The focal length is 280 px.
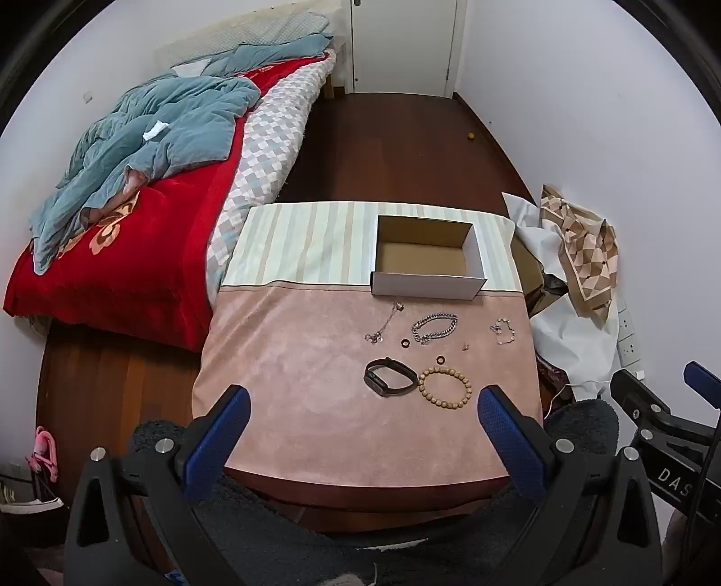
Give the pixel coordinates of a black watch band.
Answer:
[390,383]

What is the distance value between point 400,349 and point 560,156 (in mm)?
1106

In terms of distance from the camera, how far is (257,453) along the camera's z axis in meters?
0.34

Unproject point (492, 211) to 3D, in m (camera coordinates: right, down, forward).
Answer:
(0.614, -0.446, 1.153)

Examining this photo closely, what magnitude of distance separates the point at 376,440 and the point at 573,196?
1.11 meters

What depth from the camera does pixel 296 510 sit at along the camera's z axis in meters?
0.63

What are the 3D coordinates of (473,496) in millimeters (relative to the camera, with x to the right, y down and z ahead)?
(163, 279, 310)

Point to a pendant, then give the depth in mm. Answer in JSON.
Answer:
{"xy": [385, 325], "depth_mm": 431}

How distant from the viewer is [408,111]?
1635 mm

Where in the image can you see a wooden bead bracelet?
(445, 388)

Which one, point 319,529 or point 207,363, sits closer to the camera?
point 207,363

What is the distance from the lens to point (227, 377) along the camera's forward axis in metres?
0.39

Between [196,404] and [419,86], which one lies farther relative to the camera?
[419,86]

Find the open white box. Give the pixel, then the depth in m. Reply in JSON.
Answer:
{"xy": [428, 282], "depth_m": 0.410}

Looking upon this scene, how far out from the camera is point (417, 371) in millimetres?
398

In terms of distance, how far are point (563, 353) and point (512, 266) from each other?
1.400 ft

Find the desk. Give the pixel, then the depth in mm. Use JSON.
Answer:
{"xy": [316, 406], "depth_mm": 375}

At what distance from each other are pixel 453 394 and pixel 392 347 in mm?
118

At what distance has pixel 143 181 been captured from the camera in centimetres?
55.0

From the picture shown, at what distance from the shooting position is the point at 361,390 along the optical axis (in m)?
0.39

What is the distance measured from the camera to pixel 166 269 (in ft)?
1.44

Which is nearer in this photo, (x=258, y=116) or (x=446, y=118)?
(x=258, y=116)

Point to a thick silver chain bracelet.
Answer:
(434, 328)
